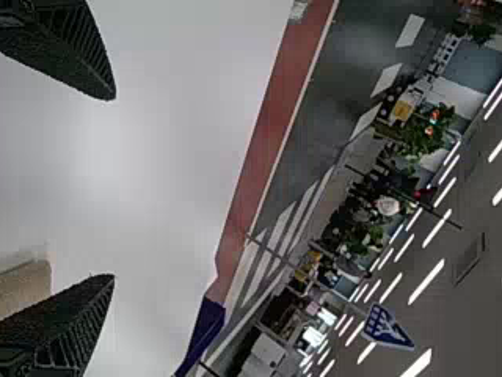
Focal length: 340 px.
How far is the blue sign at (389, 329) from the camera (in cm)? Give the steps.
Actual size ~ 45.9 cm
Edge pixels: (367, 319), (412, 341)
Size in the image = sqrt((412 - 367)**2 + (341 - 319)**2) = 50 px
Distance = focal length * actual size / size in the image = 340 * 45.9 / 50 = 312.1 cm
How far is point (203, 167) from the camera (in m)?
0.482
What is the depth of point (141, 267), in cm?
48.1
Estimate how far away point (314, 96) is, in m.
3.679
